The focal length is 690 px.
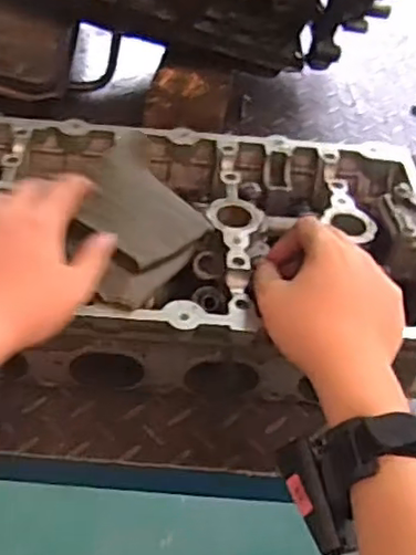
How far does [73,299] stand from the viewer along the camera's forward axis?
1.407ft

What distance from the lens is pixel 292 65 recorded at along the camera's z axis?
85.8 cm

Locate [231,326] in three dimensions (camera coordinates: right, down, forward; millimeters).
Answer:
(16, 33, 468)

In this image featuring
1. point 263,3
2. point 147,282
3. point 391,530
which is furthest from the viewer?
point 263,3

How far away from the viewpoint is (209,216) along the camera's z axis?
54.8cm

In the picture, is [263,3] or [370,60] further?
[370,60]

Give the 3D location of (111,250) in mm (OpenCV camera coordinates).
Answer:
(-67, -19, 473)

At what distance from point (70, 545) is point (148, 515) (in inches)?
5.28

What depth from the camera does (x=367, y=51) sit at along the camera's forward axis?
0.992m

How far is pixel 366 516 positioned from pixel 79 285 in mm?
215

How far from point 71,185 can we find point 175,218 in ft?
0.305

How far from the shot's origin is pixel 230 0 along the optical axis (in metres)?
0.775

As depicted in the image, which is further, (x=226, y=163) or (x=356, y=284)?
(x=226, y=163)

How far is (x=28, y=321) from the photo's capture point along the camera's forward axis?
404 millimetres

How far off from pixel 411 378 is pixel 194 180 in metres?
0.249

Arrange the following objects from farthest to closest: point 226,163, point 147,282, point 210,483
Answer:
point 226,163, point 210,483, point 147,282

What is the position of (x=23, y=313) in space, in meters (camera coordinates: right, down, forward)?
(-0.109, 0.021, 0.404)

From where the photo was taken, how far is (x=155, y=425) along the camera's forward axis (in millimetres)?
568

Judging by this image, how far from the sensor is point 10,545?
1091mm

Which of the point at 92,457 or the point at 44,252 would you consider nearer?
the point at 44,252

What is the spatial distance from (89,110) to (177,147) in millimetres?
283

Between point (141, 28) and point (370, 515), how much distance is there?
1.986 feet

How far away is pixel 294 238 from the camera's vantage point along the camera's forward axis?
49.1 cm
